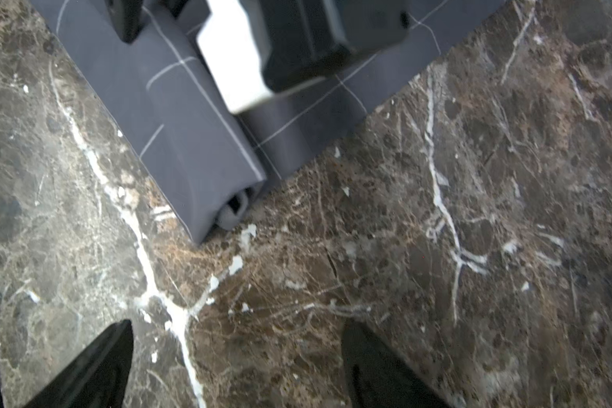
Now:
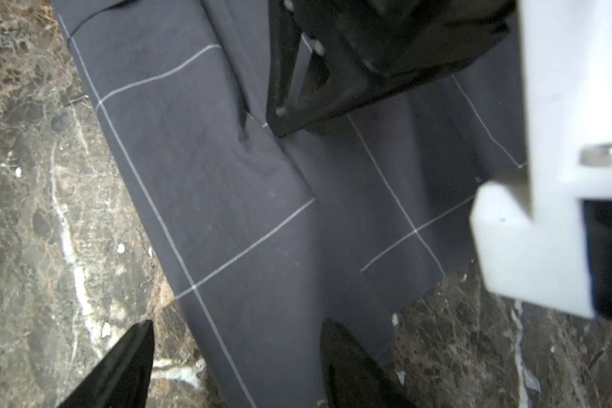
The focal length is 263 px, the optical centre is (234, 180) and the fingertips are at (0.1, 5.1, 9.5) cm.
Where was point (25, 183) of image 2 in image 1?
[33, 96]
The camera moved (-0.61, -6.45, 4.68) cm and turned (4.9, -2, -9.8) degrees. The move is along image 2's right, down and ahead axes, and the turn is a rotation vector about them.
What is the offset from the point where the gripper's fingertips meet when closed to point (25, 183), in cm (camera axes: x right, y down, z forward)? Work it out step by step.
Same point in image 1: (33, 96)
Lens distortion: small
With the camera's turn undone = (33, 96) rotated by (-4.9, 2, 9.8) degrees = (67, 92)
Shift in y = 92 - 183 = -91 px
Pixels from centre = 92 - 180 = -88 px
Depth = (focal length * move down - pixels from centre * move ahead) / shift = (263 * (-6.45) - (-88) * 4.68) / (-91) = (-1696.35 - (-411.84)) / (-91) = -1284.51 / (-91) = 14.1 cm
Right of the camera = (x - centre x) * depth / focal length = (25 - 234) * 14.1 / 263 = -11.2 cm
Down from the camera = (y - centre y) * depth / focal length = (183 - 180) * 14.1 / 263 = 0.2 cm
Offset = (right, down, depth) - fingertips = (-11.2, 0.2, 14.1) - (0.1, 5.1, 9.5) = (-11.3, -4.9, 4.6) cm
Between the fingers? no
